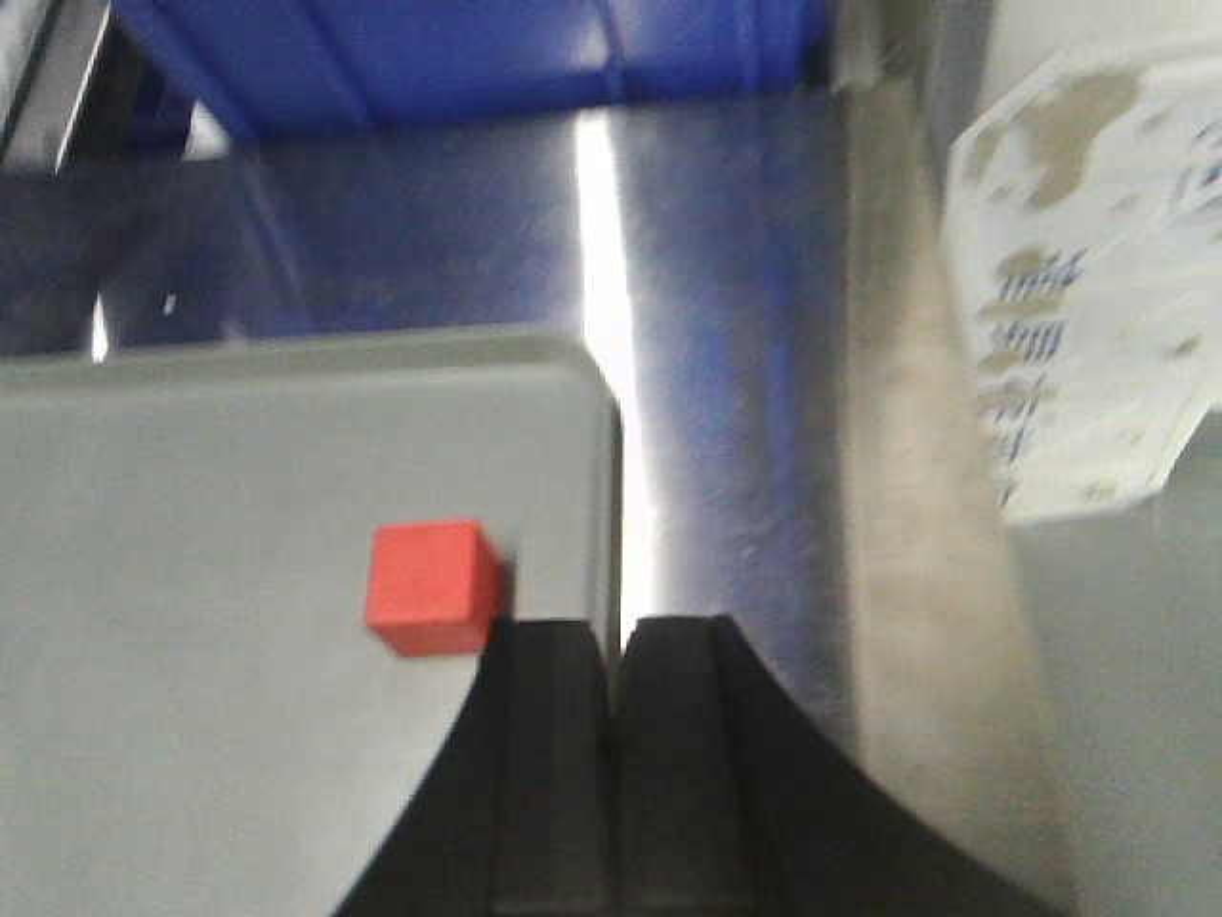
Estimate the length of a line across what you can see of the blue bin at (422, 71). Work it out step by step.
True size ≈ 31.7 cm
Edges: (165, 71), (800, 71)
Size in the image = 800 − 165 = 635 px
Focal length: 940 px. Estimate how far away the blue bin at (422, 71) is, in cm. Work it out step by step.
Distance from the camera = focal length × true size ÷ size in the image = 940 × 31.7 ÷ 635 = 46.9 cm
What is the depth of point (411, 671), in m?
0.320
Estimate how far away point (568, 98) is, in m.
0.488
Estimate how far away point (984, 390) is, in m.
0.935
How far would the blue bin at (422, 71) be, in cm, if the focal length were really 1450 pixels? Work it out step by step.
Distance from the camera = focal length × true size ÷ size in the image = 1450 × 31.7 ÷ 635 = 72.4 cm
